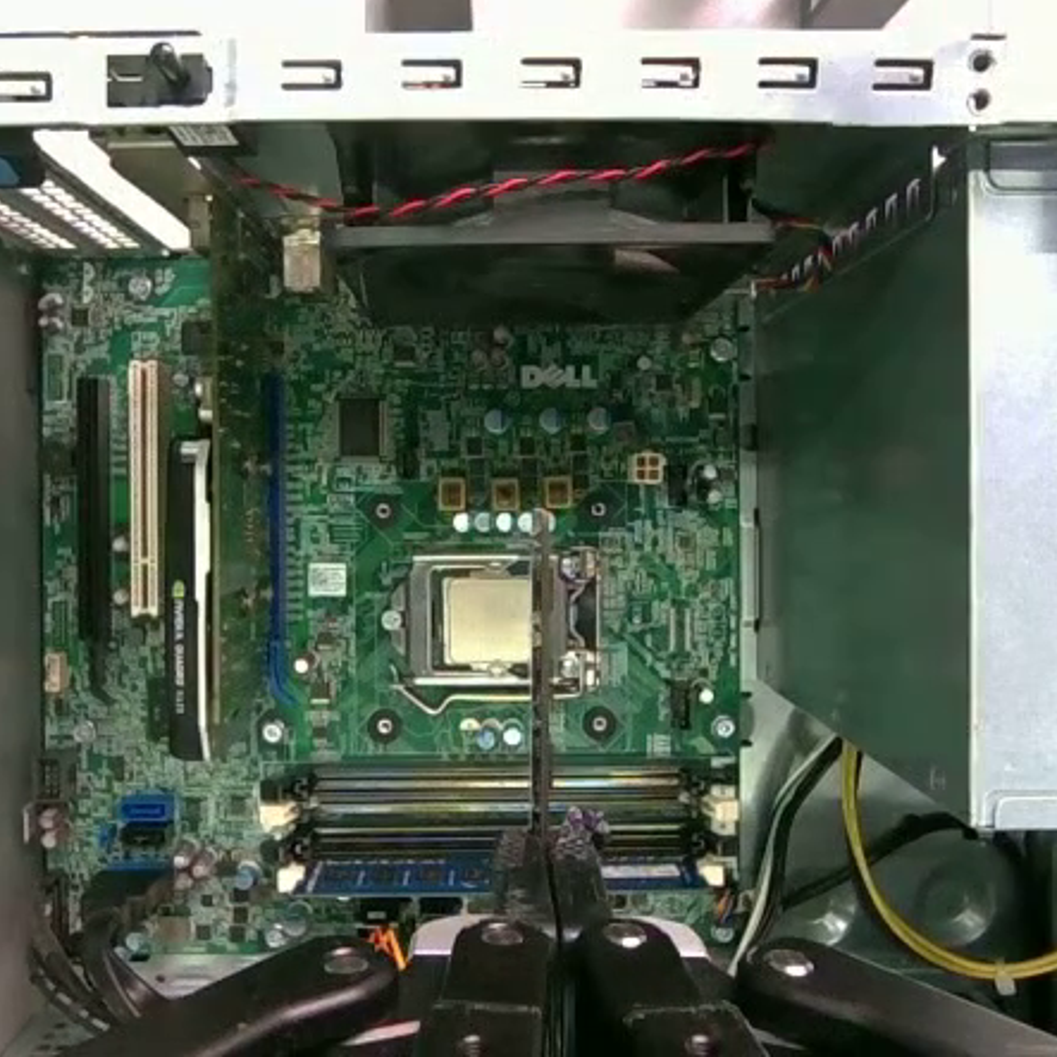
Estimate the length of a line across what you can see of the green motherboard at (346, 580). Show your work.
Real span ≈ 24.3 cm
Edges: (44, 580), (738, 580)
Span in pixels = 738 - 44 = 694 px
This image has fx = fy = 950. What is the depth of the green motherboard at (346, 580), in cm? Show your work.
Depth = focal length * real span / span in pixels = 950 * 24.3 / 694 = 33.3 cm
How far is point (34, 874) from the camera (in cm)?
32.5
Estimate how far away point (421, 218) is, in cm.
18.7
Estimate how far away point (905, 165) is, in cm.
21.4
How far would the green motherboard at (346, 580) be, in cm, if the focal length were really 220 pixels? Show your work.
Depth = focal length * real span / span in pixels = 220 * 24.3 / 694 = 7.7 cm
